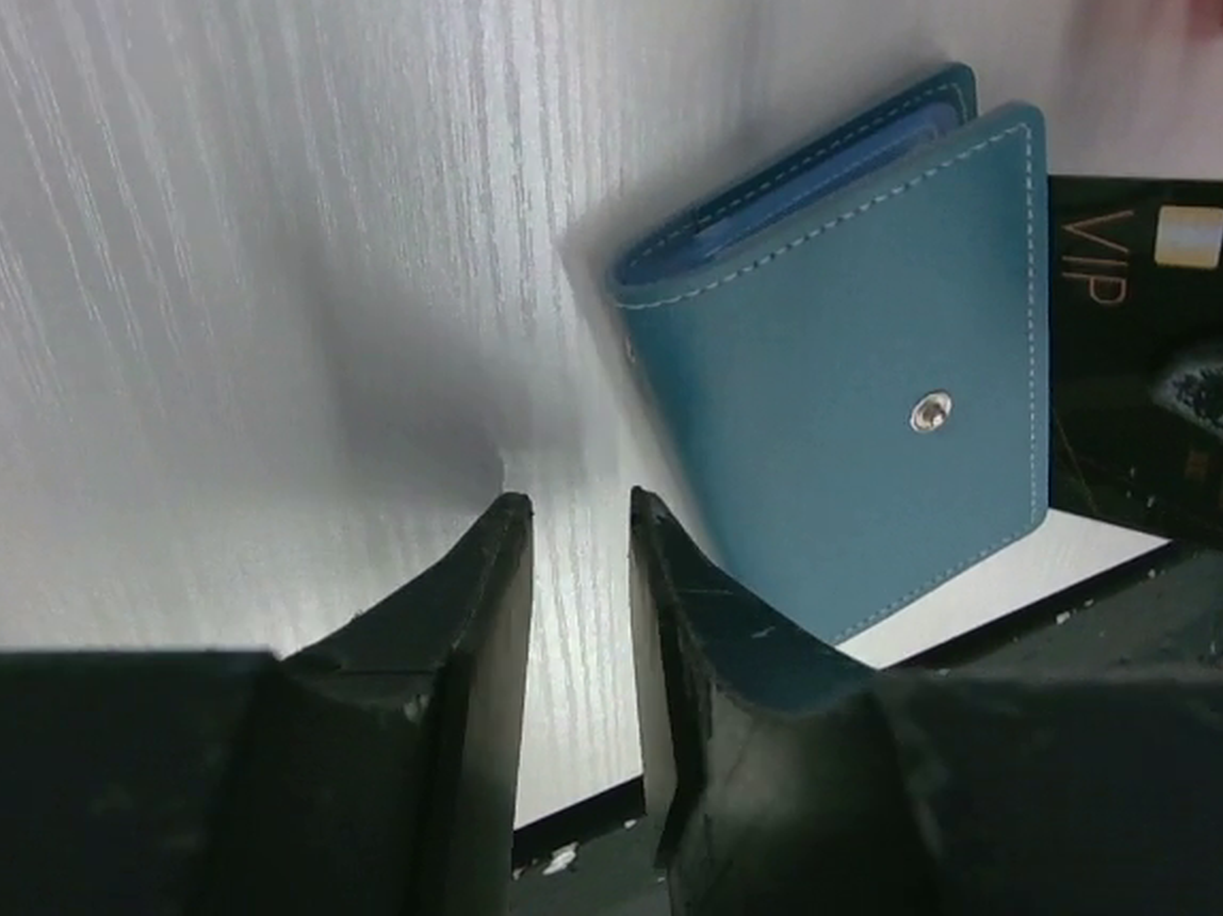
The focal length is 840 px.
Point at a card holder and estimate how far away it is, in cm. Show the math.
Position in the image: (840, 329)
Edge pixels: (685, 468), (1047, 269)
Size in pixels = sqrt((1047 - 685)**2 + (468 - 269)**2) = 413 px
True size ~ 7.5 cm
Distance from the camera = focal length * true size / size in pixels = 840 * 7.5 / 413 = 15.3 cm
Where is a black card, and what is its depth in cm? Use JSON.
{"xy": [1147, 297], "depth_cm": 14.2}
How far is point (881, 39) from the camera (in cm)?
14.2
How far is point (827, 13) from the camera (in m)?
0.14
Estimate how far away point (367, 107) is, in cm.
11.1
